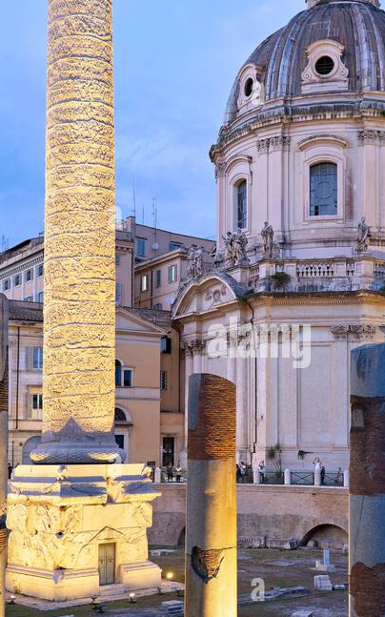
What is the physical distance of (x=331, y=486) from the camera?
103 feet

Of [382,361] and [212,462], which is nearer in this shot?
[212,462]

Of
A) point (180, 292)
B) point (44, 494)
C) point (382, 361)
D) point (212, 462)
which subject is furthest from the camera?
point (180, 292)

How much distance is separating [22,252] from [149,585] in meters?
38.1

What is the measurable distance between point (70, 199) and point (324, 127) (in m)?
21.4

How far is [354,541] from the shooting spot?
11882 mm

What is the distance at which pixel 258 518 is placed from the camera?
109ft

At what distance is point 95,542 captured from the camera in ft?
71.7

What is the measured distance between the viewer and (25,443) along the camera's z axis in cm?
4086

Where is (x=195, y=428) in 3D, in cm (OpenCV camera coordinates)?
(4, 150, 1054)

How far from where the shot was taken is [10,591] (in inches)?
884

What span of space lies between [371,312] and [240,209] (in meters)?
10.4

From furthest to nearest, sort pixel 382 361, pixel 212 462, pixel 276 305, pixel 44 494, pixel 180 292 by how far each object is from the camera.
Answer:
pixel 180 292
pixel 276 305
pixel 44 494
pixel 382 361
pixel 212 462

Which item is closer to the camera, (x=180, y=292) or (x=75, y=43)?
(x=75, y=43)

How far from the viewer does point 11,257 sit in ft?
200

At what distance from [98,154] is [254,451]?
19012 mm

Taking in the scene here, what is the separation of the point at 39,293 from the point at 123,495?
1263 inches

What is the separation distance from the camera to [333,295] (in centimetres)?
3728

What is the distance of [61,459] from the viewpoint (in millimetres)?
21646

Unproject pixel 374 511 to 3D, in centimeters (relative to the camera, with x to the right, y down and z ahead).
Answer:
(259, 290, 1178)

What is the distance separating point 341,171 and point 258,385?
10.9 meters

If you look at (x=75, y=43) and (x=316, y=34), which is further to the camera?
(x=316, y=34)

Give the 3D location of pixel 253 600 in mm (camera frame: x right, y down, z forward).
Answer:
(1592, 7757, 21959)
